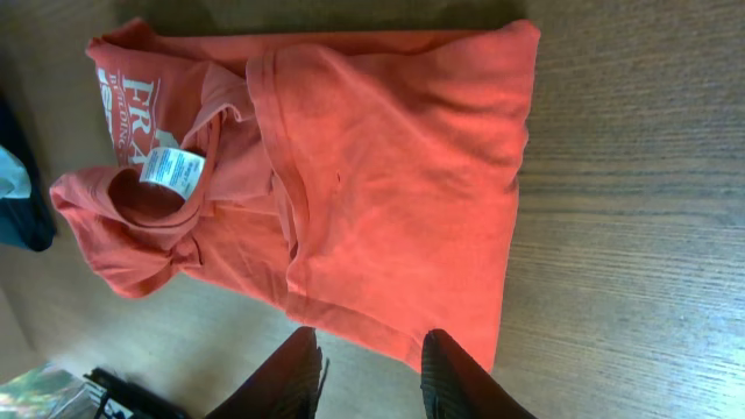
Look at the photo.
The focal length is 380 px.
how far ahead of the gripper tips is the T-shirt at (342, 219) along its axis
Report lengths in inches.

about 5.2 inches

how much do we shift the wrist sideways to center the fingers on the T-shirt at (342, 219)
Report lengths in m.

left by 0.017 meters

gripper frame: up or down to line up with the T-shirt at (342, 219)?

down

